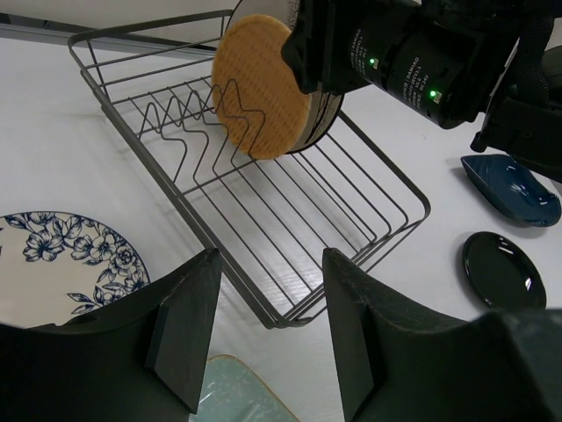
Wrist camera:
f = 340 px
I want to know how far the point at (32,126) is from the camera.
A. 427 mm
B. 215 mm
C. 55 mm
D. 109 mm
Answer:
A
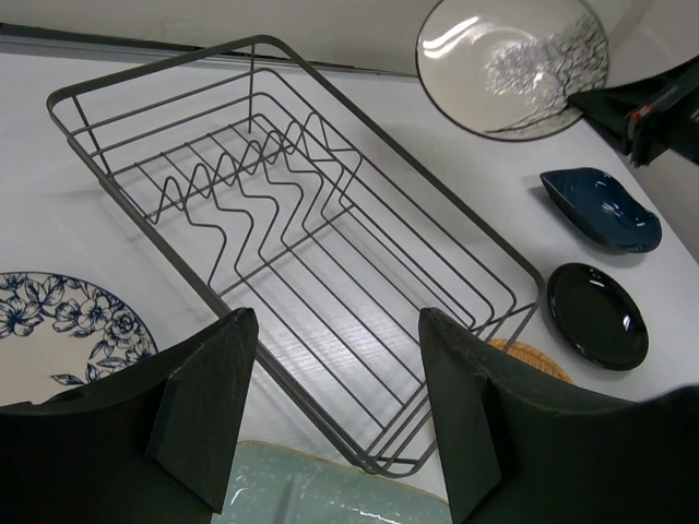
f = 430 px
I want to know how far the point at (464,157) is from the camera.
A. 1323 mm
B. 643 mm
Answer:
B
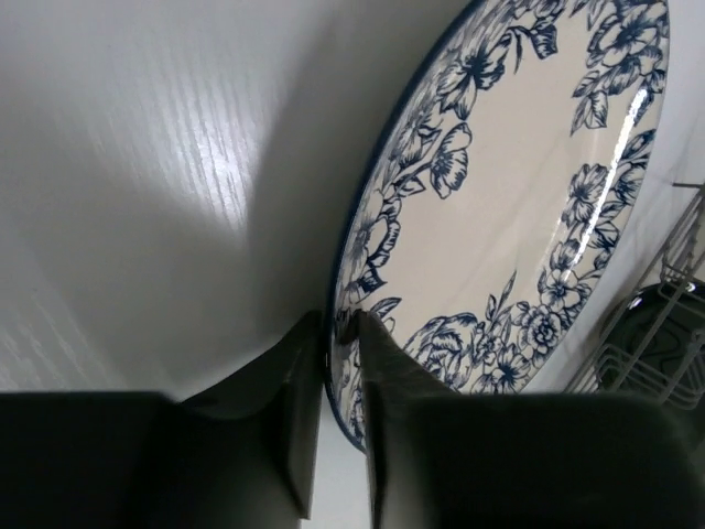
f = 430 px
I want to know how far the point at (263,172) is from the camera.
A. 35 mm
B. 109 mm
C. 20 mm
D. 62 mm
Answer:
B
